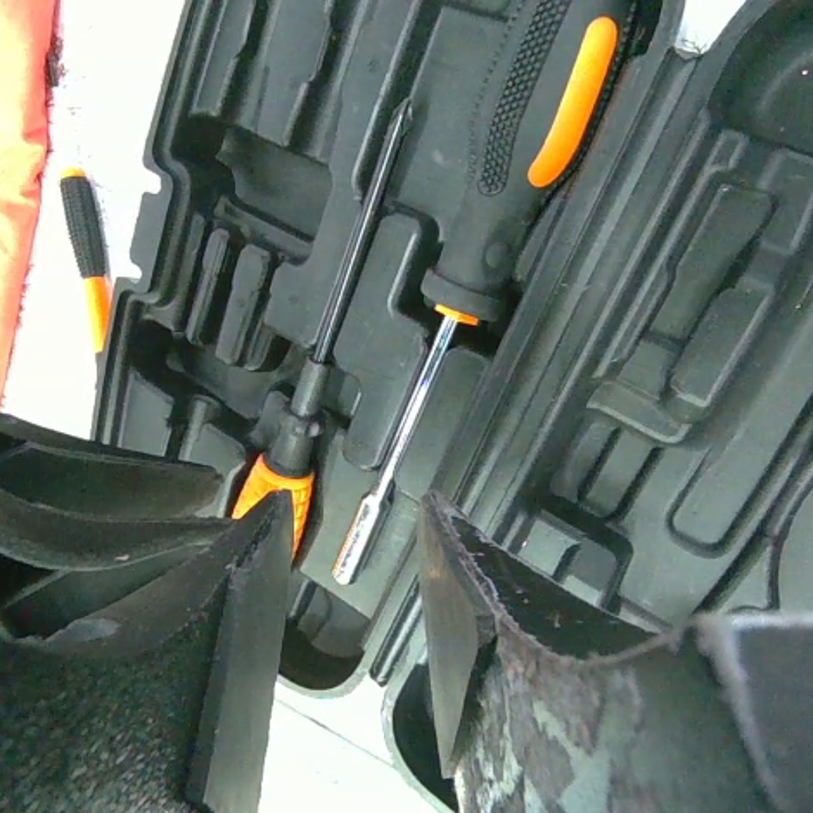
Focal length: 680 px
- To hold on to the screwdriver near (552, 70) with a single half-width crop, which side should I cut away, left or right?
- left
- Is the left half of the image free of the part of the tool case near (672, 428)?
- yes
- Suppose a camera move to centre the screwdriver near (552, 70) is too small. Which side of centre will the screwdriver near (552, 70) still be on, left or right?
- right
